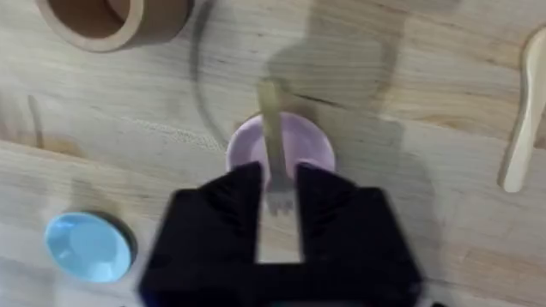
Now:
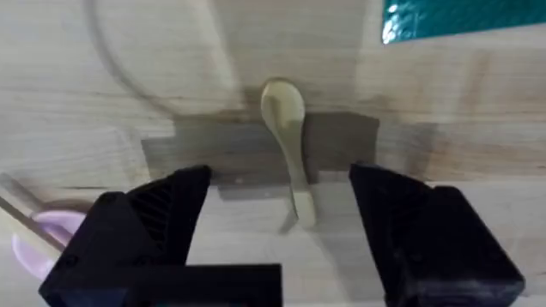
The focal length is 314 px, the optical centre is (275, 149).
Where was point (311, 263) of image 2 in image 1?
[484, 241]
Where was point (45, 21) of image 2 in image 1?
out of view
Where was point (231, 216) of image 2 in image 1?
[433, 165]
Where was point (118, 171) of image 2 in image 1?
[355, 89]
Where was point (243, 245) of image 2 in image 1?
[427, 202]
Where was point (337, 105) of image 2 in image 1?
out of view
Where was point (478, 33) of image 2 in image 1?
out of view
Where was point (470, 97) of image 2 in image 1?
out of view
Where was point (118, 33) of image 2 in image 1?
out of view
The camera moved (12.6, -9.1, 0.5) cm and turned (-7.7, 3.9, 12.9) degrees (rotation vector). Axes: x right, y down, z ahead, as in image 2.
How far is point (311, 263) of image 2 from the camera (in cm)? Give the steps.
Same point in image 1: (484, 241)
Lens distortion: small
Without the rotation = (484, 241) rotated by (7.7, -3.9, -12.9) degrees = (460, 151)
Disparity in x = 460 - 311 = 149 px
Pixels from centre = 460 - 275 = 185 px
Depth = (focal length * move right - pixels from centre * move ahead) / disparity = (314 * 12.6 - 185 * 0.5) / 149 = (3956.4 - 92.5) / 149 = 3863.9 / 149 = 25.9 cm
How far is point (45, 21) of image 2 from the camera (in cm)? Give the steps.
Same point in image 1: out of view, so can't triangulate
Estimated depth ≈ 15.4 cm
